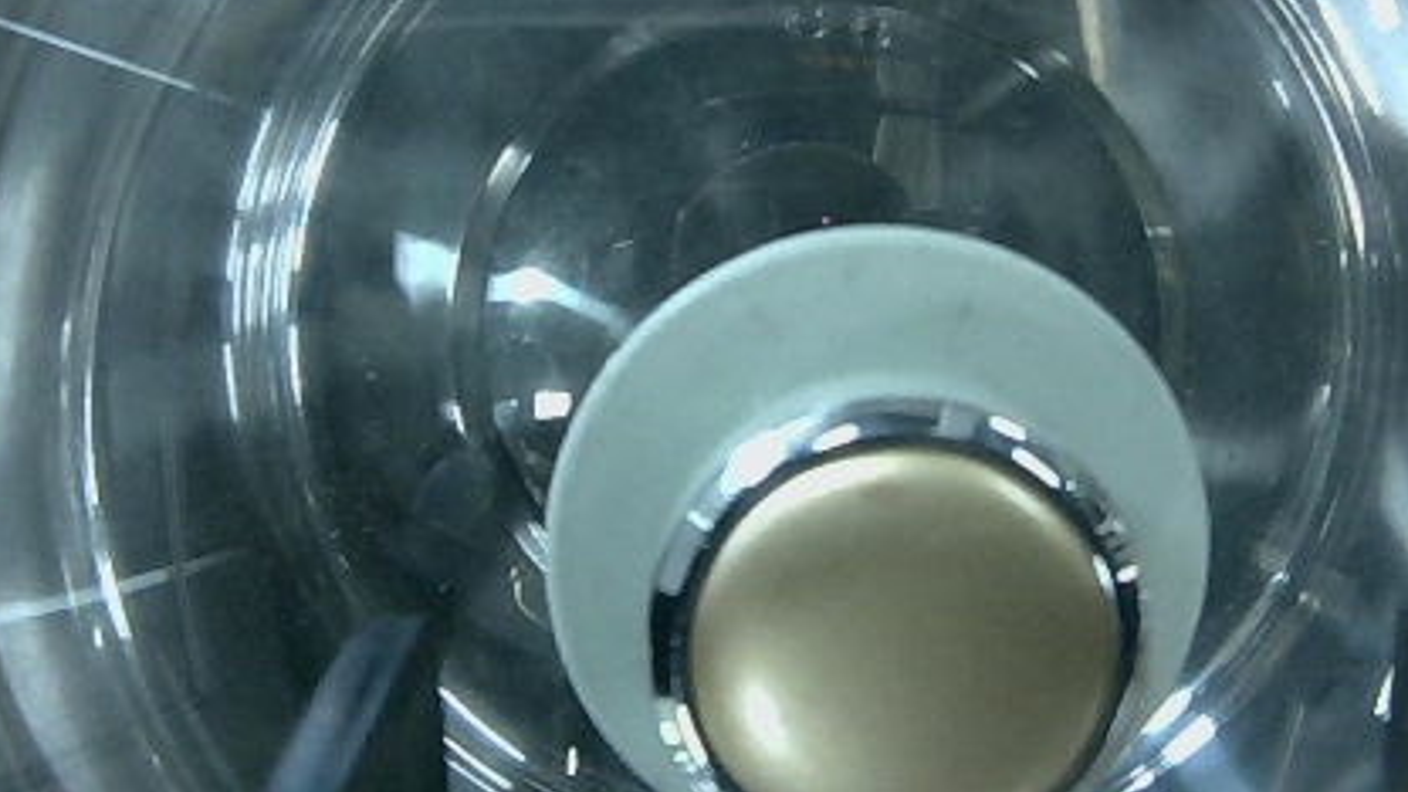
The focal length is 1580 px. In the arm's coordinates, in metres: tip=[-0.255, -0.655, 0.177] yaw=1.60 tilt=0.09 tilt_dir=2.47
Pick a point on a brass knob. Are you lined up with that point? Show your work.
Brass knob: pixel (898, 654)
Going straight down, the gripper lands at: (910, 659)
Offset right in the picture ≈ -0.004 m
Offset up in the picture ≈ 0.008 m
Picture right, in the arm's axes = (cos(yaw), sin(yaw)) = (cos(1.60), sin(1.60)) = (-0.029, 1.000)
Picture up, in the arm's axes = (-sin(yaw), cos(yaw)) = (-1.000, -0.029)
Move = offset right × picture right + offset up × picture up = -0.004 × (-0.029, 1.000) + 0.008 × (-1.000, -0.029) = (-0.008, -0.004) m
Goal = tip + move = (-0.255, -0.655) + (-0.008, -0.004) = (-0.263, -0.659) m
Length of the move = √((-0.008)² + (-0.004)²) = 0.009 m
Lined up (within 0.02 m)? 0.009 < 0.02, so yes
